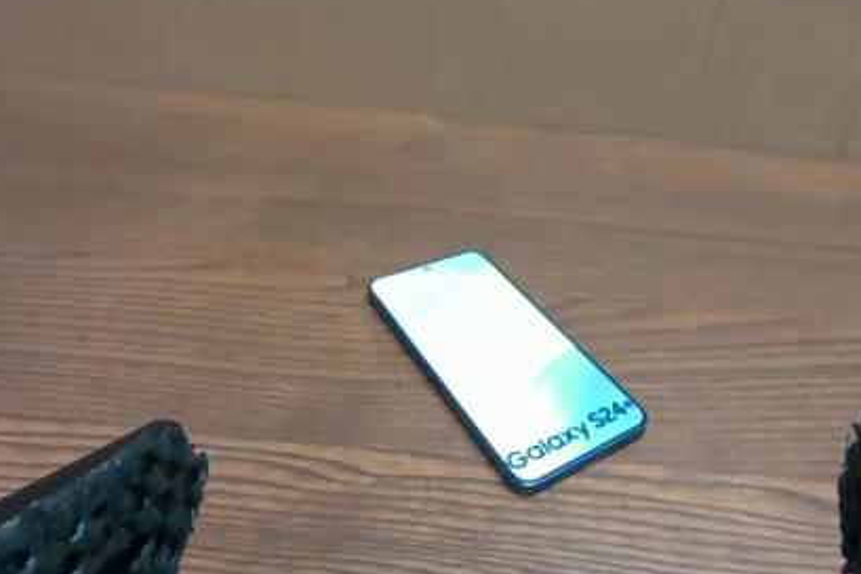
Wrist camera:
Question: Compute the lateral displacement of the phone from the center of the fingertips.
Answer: left: 12mm

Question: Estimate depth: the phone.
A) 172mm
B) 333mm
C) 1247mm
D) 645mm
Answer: B

